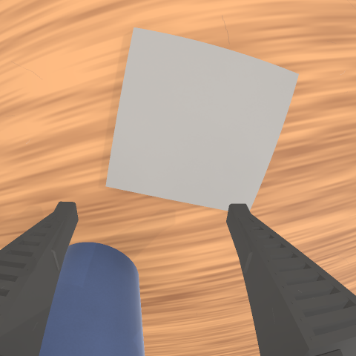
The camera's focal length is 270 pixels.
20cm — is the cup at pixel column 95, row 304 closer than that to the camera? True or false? True.
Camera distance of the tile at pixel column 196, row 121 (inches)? 4.8in.
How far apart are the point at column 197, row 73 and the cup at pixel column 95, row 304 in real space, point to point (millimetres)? 113mm.
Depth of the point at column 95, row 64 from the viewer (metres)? 0.113m.
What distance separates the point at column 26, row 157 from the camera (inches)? 5.1in.
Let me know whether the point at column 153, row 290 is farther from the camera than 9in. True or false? False.
